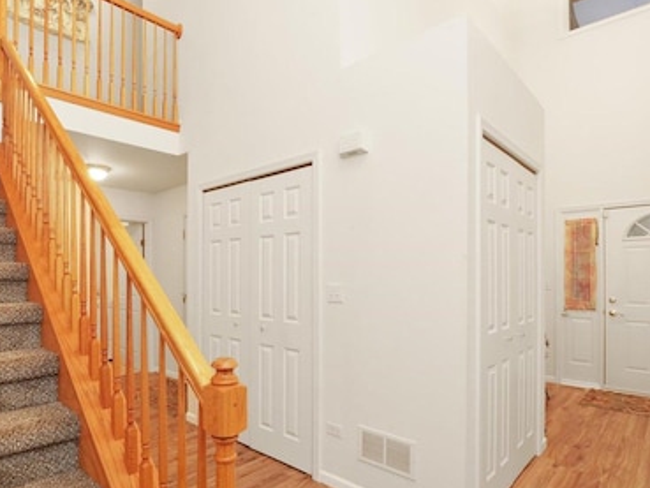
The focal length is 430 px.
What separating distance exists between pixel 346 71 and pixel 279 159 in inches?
27.3

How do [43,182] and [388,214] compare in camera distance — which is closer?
[43,182]

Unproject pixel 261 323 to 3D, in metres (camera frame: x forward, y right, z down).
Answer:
(3.03, -0.48, 0.59)

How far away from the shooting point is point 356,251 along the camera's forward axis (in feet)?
8.50

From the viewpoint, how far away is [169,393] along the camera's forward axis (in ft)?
13.4

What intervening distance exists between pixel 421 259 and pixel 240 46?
2.31m

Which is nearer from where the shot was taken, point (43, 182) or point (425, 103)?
point (43, 182)

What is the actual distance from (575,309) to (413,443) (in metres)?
4.02

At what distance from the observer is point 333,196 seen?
272 cm

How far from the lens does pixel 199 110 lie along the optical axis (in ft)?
12.1

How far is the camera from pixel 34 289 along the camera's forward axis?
6.24 feet

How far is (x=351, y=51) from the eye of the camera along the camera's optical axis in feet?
9.37

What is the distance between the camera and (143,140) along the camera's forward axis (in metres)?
3.62

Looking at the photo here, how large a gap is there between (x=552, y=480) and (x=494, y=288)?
4.49ft

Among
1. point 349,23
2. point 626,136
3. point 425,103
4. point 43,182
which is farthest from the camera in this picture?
point 626,136

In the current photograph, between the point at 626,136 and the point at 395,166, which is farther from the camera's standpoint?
the point at 626,136

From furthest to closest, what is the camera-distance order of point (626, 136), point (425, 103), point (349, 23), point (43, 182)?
point (626, 136) > point (349, 23) > point (425, 103) > point (43, 182)

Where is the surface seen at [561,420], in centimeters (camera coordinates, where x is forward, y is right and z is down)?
(412, 205, 160)

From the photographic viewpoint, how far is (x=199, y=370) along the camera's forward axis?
1007 millimetres

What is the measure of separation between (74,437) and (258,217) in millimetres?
1975

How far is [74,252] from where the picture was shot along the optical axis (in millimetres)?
1742

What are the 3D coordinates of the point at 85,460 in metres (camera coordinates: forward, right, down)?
(1.38, -0.88, 0.80)

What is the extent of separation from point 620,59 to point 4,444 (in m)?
6.55
